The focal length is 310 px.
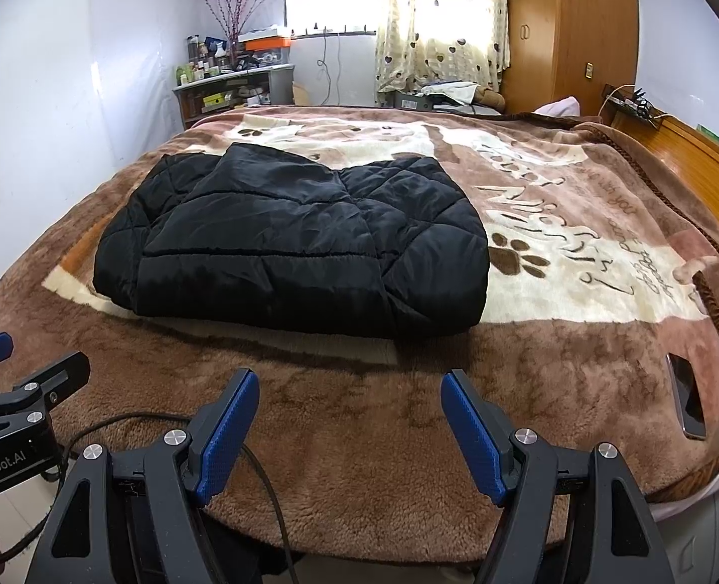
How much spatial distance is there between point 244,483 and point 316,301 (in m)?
0.17

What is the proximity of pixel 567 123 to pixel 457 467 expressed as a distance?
1.44m

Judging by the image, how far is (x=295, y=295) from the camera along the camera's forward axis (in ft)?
0.88

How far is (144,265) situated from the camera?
0.954 feet

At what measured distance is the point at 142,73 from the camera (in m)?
1.12

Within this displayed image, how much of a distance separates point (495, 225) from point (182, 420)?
54.0 centimetres

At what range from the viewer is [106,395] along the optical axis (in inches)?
8.91

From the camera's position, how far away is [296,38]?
5.255 feet

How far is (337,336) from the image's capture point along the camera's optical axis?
0.32 m

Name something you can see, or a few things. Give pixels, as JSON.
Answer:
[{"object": "phone", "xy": [689, 394]}]

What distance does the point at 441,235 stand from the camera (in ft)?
0.93

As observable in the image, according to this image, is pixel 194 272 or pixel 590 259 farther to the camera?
pixel 590 259

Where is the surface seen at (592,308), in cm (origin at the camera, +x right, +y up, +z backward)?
(35.1, -2.3, -36.9)

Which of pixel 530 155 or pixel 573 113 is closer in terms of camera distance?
pixel 530 155

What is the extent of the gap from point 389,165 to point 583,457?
1.251 ft

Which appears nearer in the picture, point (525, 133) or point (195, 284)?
point (195, 284)

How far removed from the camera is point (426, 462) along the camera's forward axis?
0.23m

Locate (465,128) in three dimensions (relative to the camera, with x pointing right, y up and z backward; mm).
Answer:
(419, 639, -1040)
